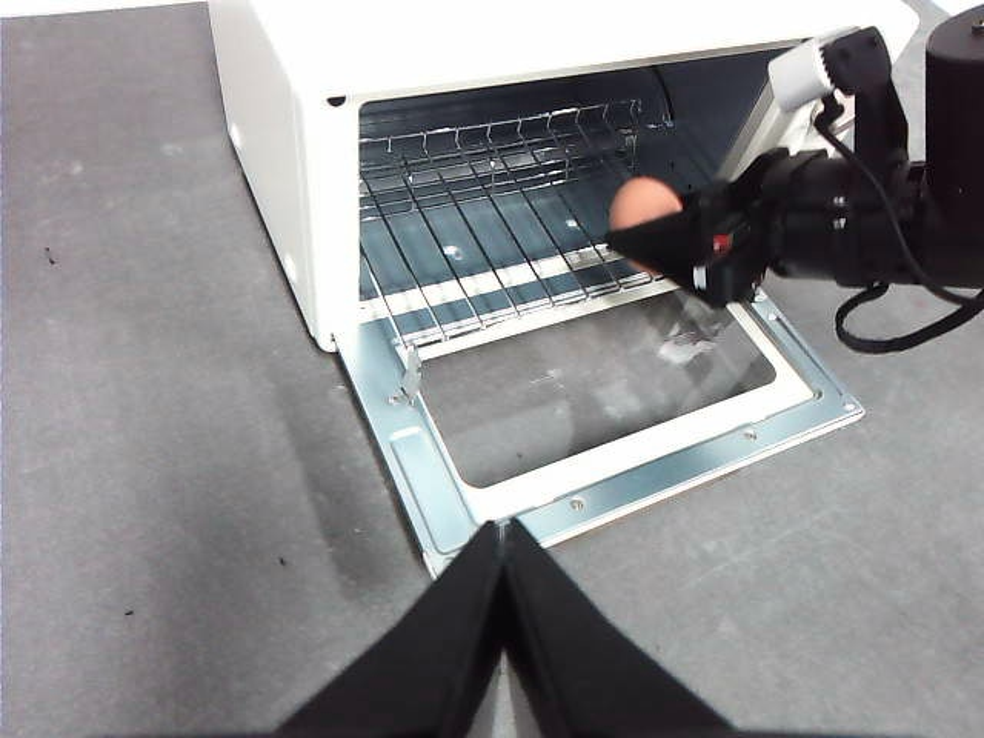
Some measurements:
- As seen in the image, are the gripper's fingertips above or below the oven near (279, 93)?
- In the image, the gripper's fingertips are below the oven near (279, 93).
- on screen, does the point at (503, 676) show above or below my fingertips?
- The point at (503, 676) appears below the fingertips in the shot.
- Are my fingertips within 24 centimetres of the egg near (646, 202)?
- no
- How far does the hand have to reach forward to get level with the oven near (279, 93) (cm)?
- It's 21.8 centimetres.
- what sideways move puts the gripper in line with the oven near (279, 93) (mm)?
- 97 millimetres to the left to line up with the oven near (279, 93).
